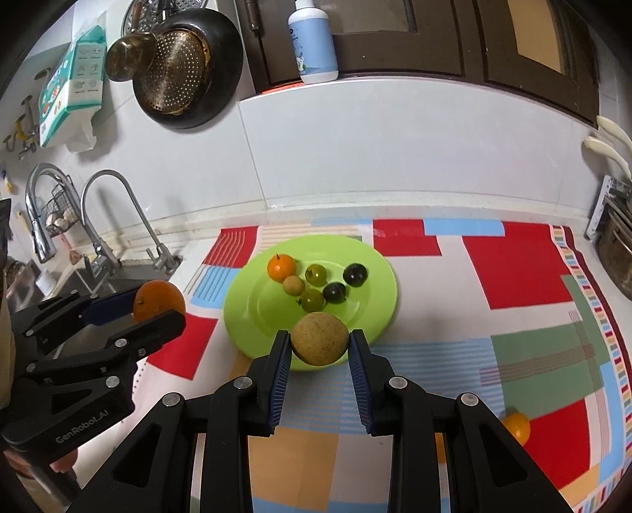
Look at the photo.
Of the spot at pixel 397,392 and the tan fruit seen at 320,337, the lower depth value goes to the spot at pixel 397,392.
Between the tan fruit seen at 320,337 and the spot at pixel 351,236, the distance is 29.3 centimetres.
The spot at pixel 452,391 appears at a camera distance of 19.0 centimetres.
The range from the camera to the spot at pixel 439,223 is 36.2 centimetres.
